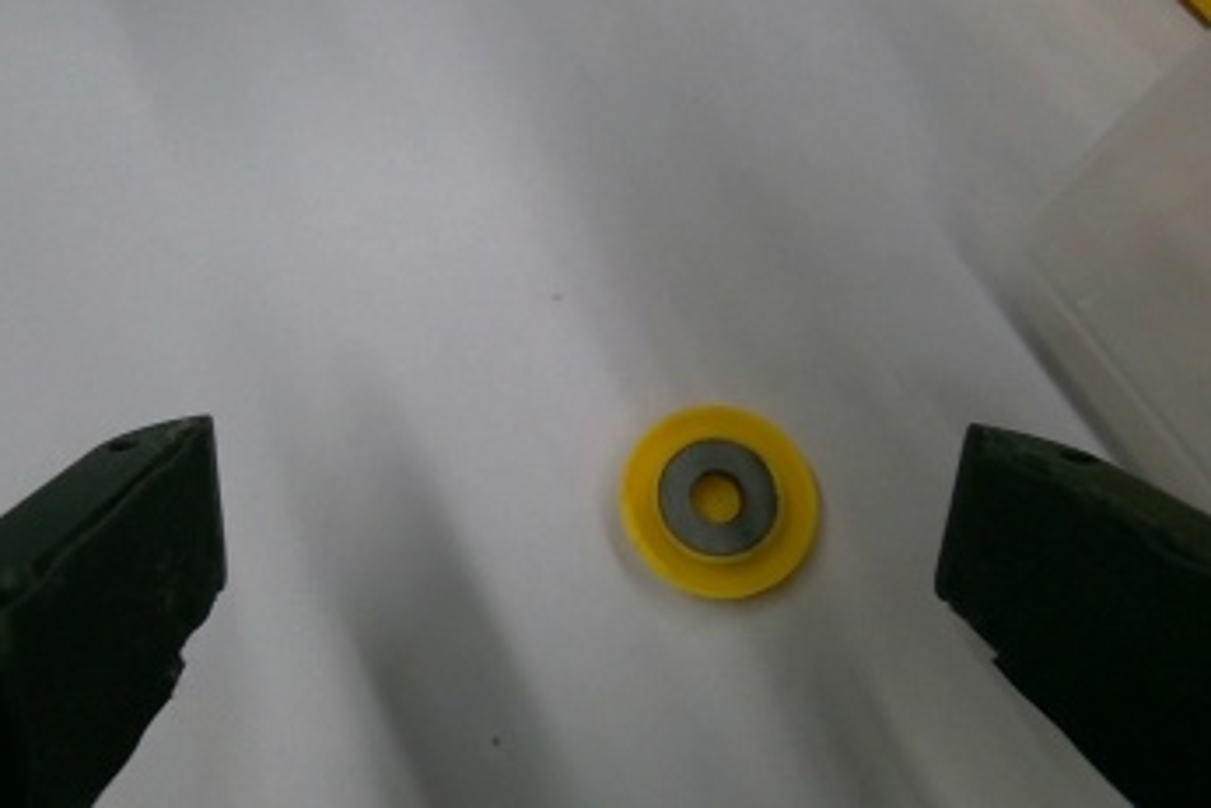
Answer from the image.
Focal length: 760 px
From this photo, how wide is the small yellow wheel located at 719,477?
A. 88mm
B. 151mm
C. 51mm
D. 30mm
D.
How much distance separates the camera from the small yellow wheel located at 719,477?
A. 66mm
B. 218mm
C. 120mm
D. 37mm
C.
